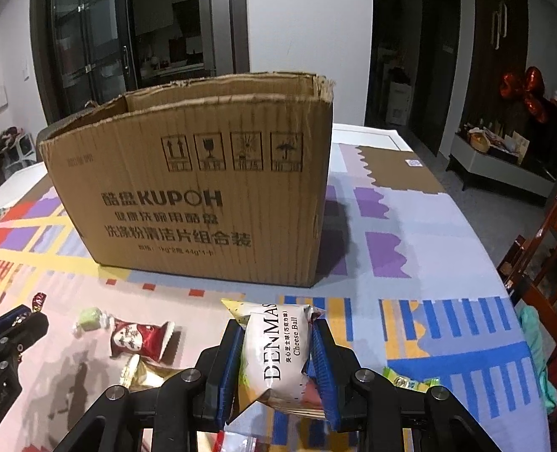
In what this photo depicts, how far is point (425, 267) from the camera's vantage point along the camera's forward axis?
226mm

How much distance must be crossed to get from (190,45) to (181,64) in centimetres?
32.4

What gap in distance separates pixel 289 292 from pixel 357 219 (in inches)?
4.96

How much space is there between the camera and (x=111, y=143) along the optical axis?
0.137m

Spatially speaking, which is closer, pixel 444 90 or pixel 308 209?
pixel 308 209

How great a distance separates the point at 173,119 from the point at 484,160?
226.8cm

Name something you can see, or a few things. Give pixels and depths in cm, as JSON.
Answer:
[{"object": "open cardboard box", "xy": [197, 186], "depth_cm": 15.4}, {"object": "white Cheese Ball packet", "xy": [279, 361], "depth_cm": 8.1}]

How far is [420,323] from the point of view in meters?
0.180

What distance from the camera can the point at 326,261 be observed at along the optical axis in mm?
237

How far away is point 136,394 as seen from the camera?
2.33 inches

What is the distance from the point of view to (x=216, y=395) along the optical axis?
0.061m

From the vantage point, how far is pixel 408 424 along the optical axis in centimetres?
5.2

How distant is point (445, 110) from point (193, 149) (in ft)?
9.223

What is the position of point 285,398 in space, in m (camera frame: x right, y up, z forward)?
(0.002, -0.058, 0.073)

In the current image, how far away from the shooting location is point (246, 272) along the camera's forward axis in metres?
0.206

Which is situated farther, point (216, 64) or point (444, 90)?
point (444, 90)

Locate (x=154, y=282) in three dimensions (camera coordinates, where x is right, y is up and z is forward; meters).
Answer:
(-0.117, -0.050, 0.221)

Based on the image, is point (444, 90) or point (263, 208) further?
point (444, 90)
